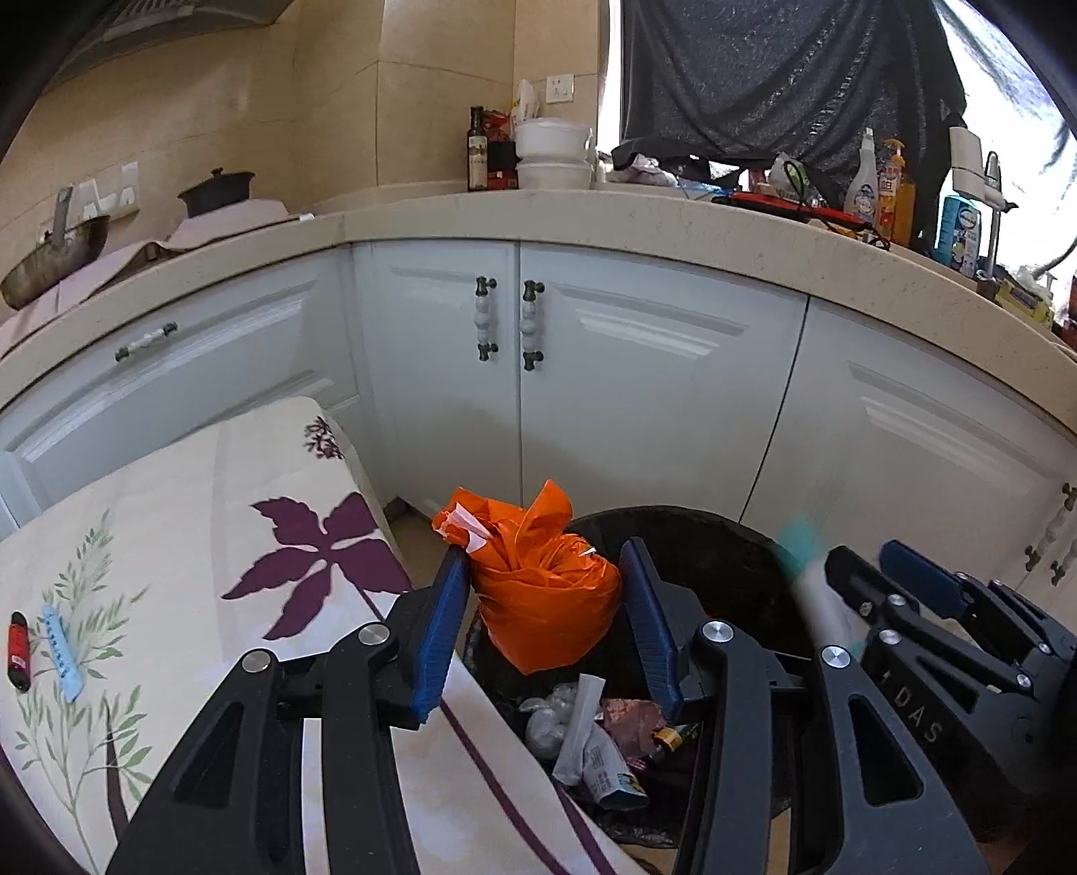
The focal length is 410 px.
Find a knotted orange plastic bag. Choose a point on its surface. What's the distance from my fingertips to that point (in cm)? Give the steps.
Where the fingertips would meet: at (543, 559), depth ≈ 13.1 cm
Knotted orange plastic bag: at (539, 593), depth ≈ 9.9 cm
Ahead = object depth - fingertip depth = 9.9 - 13.1 = -3.2 cm
Right of the fingertips ≈ -0.1 cm
Down from the fingertips ≈ 0.1 cm
Distance = √(ahead² + right² + down²) = √((-3.2)² + (-0.1)² + 0.1²) = 3.2 cm
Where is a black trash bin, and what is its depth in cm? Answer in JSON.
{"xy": [727, 559], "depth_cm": 32.8}
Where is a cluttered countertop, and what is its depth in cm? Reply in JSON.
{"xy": [674, 223], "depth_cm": 32.5}
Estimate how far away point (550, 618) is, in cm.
10.0
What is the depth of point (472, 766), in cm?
12.0
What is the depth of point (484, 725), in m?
0.135
